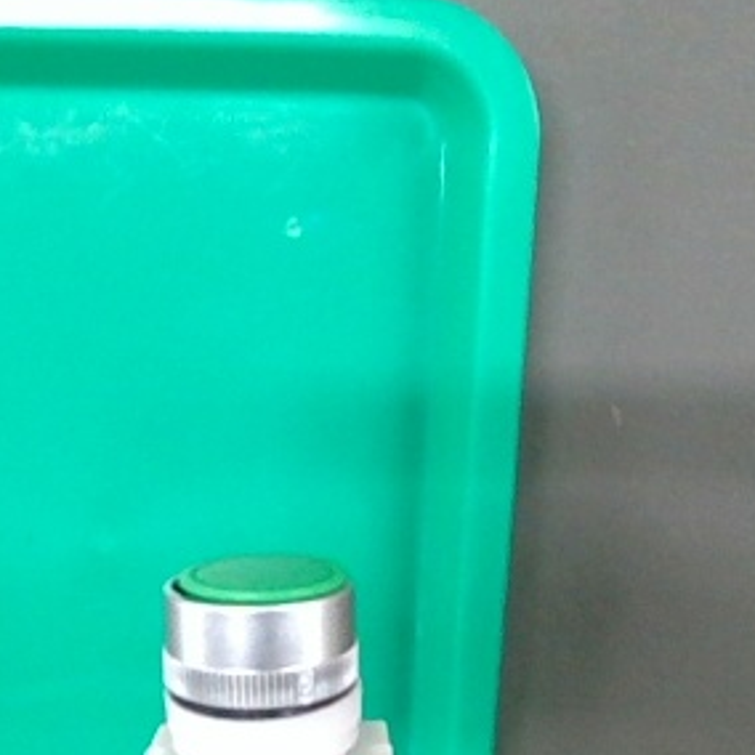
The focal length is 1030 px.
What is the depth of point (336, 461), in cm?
33.8
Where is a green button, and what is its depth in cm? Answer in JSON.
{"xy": [256, 578], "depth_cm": 15.1}
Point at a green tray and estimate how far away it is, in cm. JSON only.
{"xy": [38, 299], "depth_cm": 32.2}
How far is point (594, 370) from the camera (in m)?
0.330
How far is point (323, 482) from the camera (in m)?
0.340
